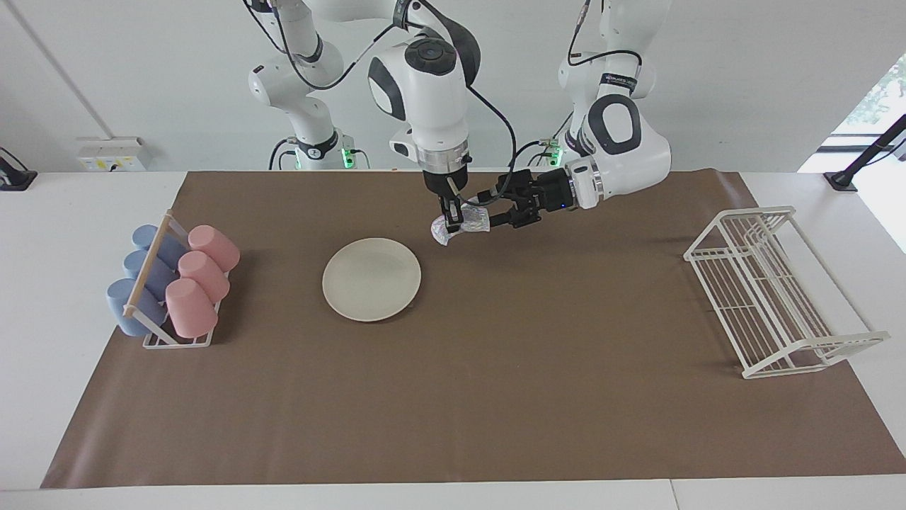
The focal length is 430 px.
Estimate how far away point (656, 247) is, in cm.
110.0
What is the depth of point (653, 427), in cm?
84.3
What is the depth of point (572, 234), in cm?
112.5
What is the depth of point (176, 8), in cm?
144.2
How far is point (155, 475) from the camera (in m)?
0.781
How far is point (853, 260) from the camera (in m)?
1.105
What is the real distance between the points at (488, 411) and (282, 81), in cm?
90.8
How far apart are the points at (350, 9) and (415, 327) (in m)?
0.623
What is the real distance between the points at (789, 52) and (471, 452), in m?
1.907
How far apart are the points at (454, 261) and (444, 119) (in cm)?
51.4
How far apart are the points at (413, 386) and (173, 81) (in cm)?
155.5
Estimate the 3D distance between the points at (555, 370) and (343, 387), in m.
0.440
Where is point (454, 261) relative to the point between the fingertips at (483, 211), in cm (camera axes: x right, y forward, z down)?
-5.6, 23.1, 9.9
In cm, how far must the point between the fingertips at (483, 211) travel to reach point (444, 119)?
27.2
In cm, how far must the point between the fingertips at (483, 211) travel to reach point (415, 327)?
30.9
